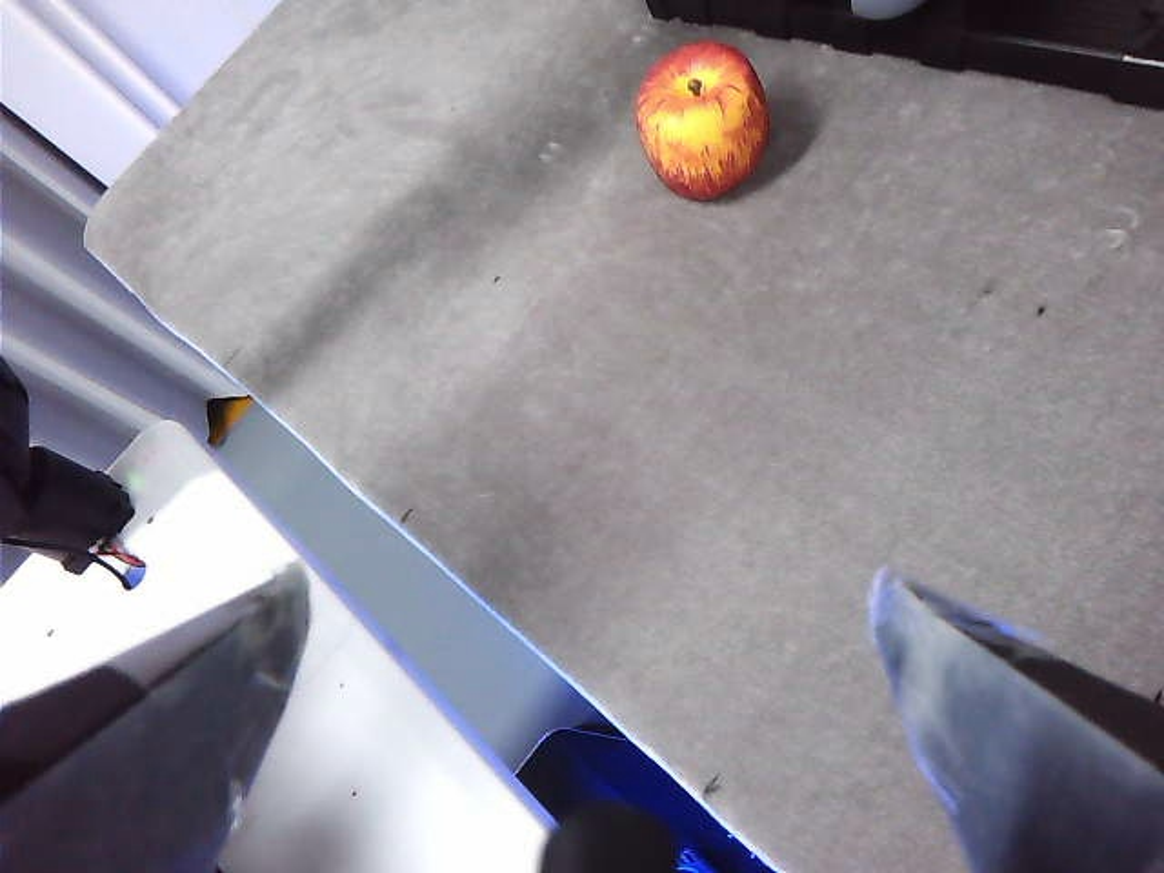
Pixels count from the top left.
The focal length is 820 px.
I'm about to grab the apple. How wide is it? Tell me briefly.
2.6 inches wide.

At what distance from the camera does the apple appear? Tell me briefly.
16.2 inches from the camera.

